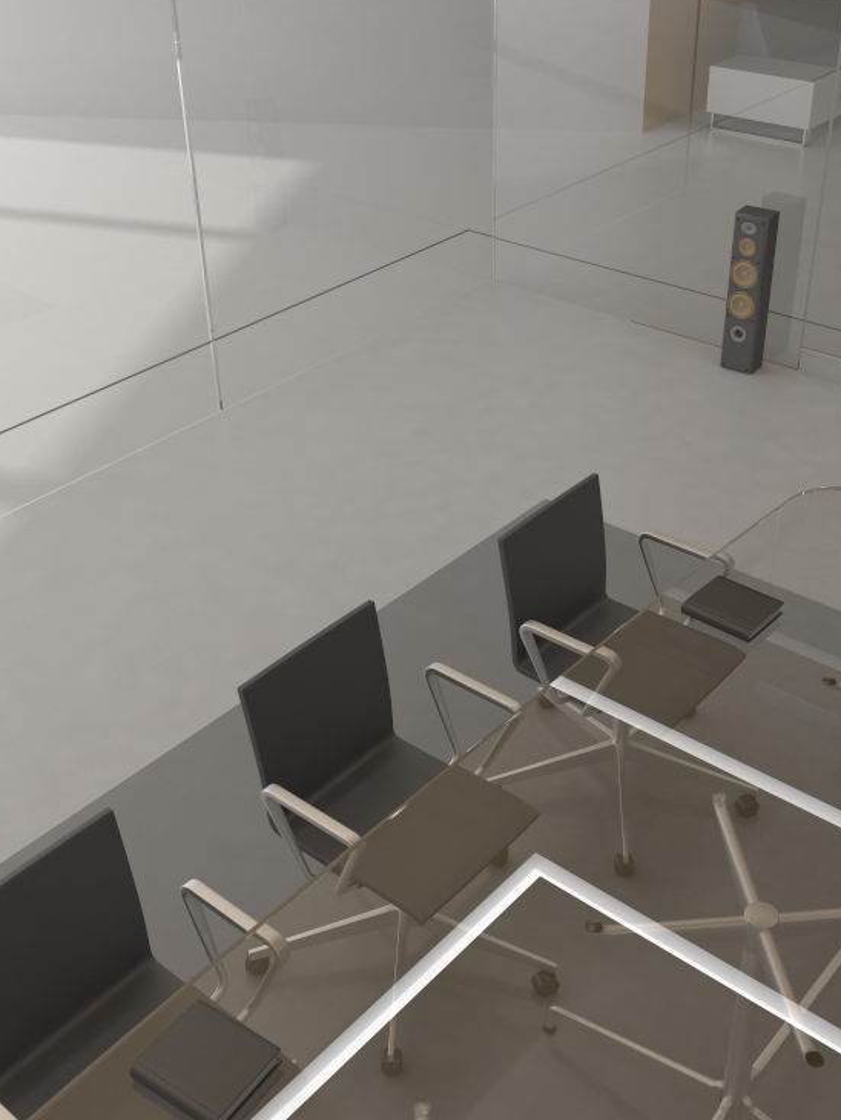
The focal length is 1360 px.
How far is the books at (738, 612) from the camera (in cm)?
321.5
